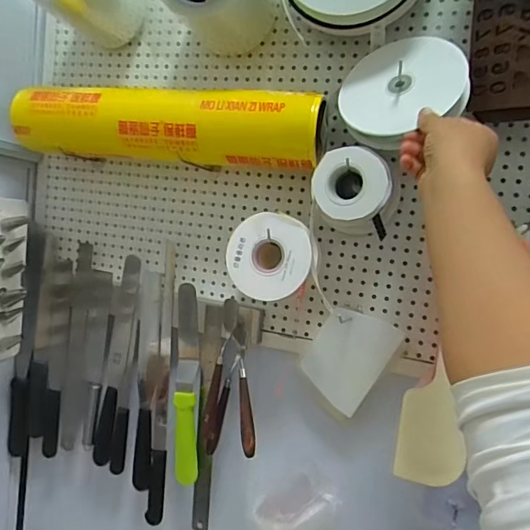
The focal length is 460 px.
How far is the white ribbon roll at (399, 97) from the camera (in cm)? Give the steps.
Edge pixels: (344, 122), (464, 54)
True span ≈ 15.6 cm
Span in pixels = √((464 − 344)² + (122 − 54)²) = 138 px
Depth = focal length × true span ÷ span in pixels = 460 × 15.6 ÷ 138 = 52.0 cm
